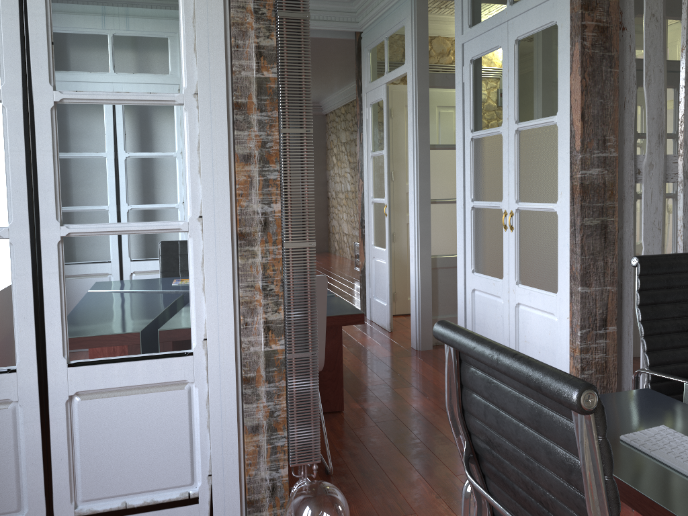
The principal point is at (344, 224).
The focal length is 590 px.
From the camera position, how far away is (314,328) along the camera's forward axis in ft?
6.97

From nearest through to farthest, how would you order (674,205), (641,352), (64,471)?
1. (64,471)
2. (641,352)
3. (674,205)

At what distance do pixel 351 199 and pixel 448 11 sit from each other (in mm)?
5060

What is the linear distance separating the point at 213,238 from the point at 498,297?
2.04 meters

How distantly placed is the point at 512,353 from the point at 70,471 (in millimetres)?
1695

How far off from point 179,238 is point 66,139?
48 centimetres

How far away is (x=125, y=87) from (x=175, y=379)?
100 cm

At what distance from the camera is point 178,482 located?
2.08m

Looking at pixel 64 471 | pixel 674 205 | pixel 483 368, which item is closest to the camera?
pixel 483 368

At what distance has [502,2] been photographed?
132 inches

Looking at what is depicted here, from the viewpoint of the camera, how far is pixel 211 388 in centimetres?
207

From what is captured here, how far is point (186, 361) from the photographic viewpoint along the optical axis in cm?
205

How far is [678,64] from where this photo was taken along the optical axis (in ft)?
14.2

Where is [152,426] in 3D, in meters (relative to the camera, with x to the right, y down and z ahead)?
(-0.66, 0.69, 2.04)

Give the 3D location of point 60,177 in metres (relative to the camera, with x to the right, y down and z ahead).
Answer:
(-0.92, -0.15, 1.93)

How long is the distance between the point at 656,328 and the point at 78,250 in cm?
197

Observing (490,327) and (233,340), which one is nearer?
(233,340)

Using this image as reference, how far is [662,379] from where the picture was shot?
2.00 m

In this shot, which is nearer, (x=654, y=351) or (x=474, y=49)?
(x=654, y=351)

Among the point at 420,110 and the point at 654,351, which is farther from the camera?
the point at 420,110

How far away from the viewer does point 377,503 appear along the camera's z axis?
2.42 metres

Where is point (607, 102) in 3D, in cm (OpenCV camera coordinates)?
(104, -48, 234)

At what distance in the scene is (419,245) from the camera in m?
4.62
